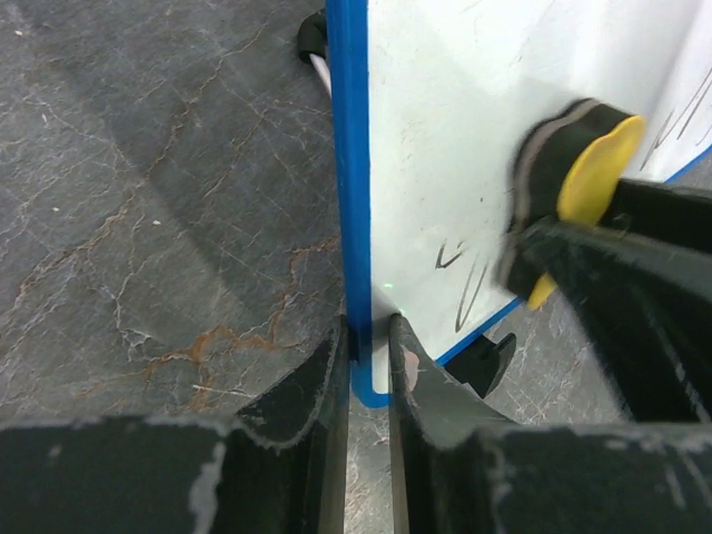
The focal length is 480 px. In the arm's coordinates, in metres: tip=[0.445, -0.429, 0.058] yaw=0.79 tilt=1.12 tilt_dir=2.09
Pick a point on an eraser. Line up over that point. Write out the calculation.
Eraser: at (575, 179)
Going straight down, the gripper lands at: (315, 333)
Gap right in the picture ≈ 0.041 m
Gap up in the picture ≈ 0.039 m
Picture right, in the arm's axes = (cos(yaw), sin(yaw)) = (cos(0.79), sin(0.79)) = (0.704, 0.710)
Picture up, in the arm's axes = (-sin(yaw), cos(yaw)) = (-0.710, 0.704)
Move = gap right × picture right + gap up × picture up = 0.041 × (0.704, 0.710) + 0.039 × (-0.710, 0.704) = (0.001, 0.057) m
New position = tip + move = (0.445, -0.429) + (0.001, 0.057) = (0.446, -0.372) m
Length of the move = √(0.001² + 0.057²) = 0.057 m
Lined up before the move (within 0.02 m)? 0.057 ≥ 0.02, so no
